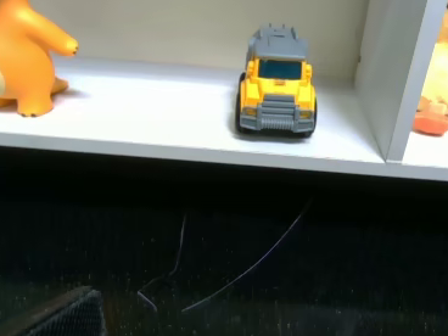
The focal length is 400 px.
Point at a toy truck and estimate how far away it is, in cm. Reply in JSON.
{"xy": [276, 93], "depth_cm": 28.1}
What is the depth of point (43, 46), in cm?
30.2
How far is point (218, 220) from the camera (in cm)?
37.2
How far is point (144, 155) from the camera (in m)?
0.30
